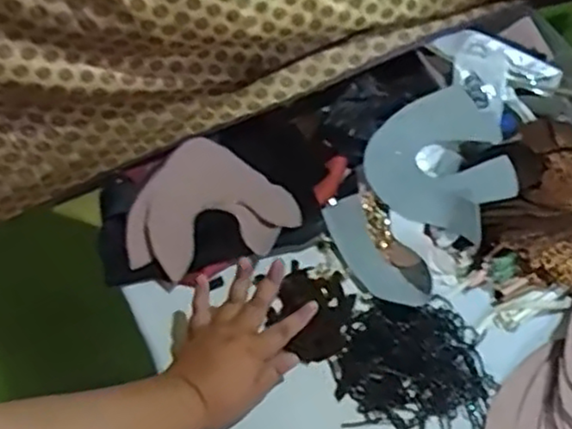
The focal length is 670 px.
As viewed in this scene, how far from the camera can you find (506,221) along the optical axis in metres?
0.729

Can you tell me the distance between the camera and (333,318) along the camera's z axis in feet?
2.441

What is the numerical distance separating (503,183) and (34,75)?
52.9 centimetres

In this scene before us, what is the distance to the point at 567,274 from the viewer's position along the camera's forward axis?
0.716 meters

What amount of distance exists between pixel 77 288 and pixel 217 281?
21.52 inches

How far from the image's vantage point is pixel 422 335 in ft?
2.317

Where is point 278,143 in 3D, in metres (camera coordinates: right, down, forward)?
(-0.007, -0.092, 0.912)

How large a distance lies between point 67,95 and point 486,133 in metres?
0.508

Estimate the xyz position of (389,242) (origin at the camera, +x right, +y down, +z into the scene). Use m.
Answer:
(0.123, 0.033, 0.785)

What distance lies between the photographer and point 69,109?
87.8cm

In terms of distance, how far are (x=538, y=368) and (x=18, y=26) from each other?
25.32 inches

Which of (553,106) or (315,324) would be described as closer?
(315,324)

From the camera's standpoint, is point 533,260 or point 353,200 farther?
point 353,200

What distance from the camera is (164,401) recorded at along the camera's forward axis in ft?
1.922

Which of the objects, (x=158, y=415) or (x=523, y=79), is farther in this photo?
(x=523, y=79)

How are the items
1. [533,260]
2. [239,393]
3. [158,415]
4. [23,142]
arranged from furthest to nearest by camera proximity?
[23,142]
[533,260]
[239,393]
[158,415]

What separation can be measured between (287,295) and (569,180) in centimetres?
35.2

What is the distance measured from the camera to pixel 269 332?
674mm

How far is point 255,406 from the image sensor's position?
27.41 inches

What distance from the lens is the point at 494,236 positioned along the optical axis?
0.735 metres

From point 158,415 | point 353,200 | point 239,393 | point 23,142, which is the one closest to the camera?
point 158,415

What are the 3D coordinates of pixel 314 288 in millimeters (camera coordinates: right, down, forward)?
(34, 84, 761)

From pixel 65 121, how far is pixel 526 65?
588 millimetres
